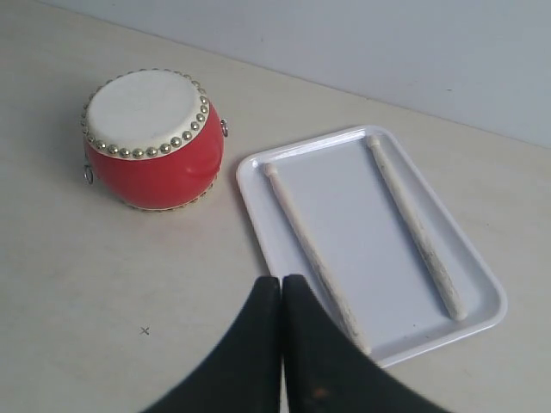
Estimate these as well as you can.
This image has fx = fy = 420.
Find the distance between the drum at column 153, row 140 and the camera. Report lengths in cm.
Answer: 37.9 cm
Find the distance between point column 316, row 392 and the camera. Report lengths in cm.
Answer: 6.5 cm
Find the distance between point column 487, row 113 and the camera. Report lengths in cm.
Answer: 50.5 cm
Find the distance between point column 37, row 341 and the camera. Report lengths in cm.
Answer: 38.4 cm
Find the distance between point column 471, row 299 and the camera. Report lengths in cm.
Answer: 39.4 cm
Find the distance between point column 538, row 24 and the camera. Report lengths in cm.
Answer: 40.3 cm
